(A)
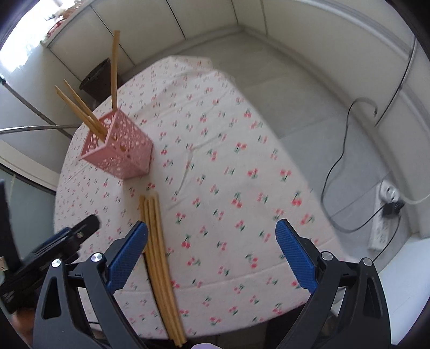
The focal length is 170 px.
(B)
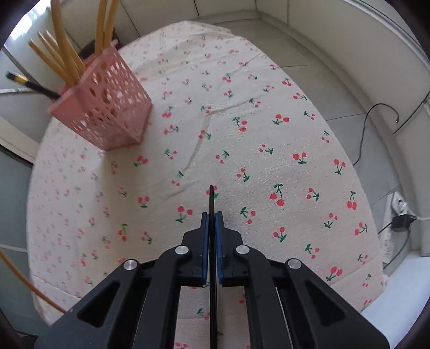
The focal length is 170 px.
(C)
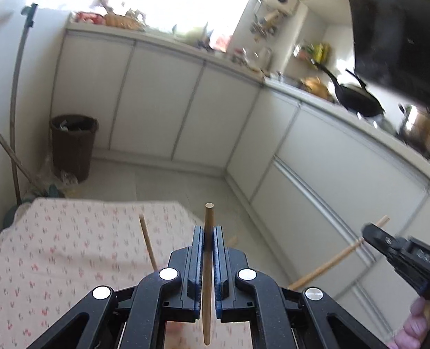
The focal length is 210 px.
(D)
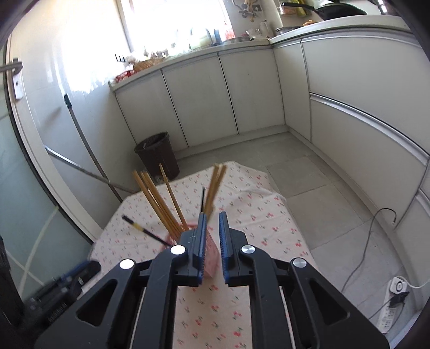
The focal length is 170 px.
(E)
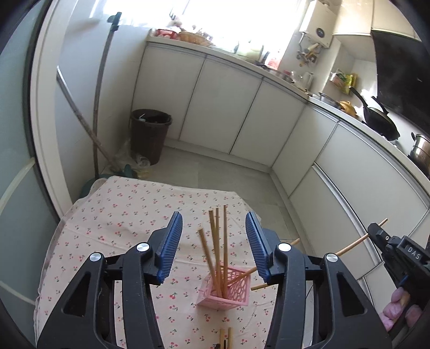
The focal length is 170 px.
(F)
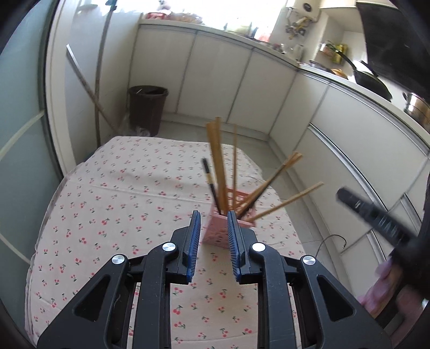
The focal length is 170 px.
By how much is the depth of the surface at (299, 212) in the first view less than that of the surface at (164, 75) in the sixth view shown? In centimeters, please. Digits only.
77.4
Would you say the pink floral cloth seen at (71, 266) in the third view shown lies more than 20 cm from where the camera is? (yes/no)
Yes
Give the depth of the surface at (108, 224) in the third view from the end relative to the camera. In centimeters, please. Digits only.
51.7
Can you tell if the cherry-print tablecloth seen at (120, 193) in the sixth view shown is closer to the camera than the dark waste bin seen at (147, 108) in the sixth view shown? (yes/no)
Yes
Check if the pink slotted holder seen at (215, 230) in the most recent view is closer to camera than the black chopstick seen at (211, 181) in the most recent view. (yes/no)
No
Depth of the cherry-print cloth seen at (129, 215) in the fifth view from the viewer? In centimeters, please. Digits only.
39.4
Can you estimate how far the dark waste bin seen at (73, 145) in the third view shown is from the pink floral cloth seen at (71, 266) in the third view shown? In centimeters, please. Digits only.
64.6
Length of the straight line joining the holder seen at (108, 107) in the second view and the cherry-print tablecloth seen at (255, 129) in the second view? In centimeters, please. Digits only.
14.1
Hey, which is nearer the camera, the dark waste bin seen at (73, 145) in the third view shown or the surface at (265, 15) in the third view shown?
dark waste bin seen at (73, 145) in the third view shown
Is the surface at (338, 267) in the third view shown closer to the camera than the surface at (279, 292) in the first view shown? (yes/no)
No
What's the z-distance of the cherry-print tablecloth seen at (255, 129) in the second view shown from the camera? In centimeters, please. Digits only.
15.2
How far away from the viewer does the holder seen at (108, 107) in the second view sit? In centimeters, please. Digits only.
11.8
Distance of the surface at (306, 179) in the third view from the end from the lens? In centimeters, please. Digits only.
79.4
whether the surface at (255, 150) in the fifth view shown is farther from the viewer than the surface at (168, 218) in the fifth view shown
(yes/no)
Yes
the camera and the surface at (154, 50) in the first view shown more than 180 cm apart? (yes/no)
No
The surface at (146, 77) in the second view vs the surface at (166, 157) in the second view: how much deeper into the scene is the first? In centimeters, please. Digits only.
5.8
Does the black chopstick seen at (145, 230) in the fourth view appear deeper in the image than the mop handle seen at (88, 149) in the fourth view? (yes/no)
No
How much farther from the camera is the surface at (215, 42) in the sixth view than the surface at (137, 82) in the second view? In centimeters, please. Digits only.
68.7
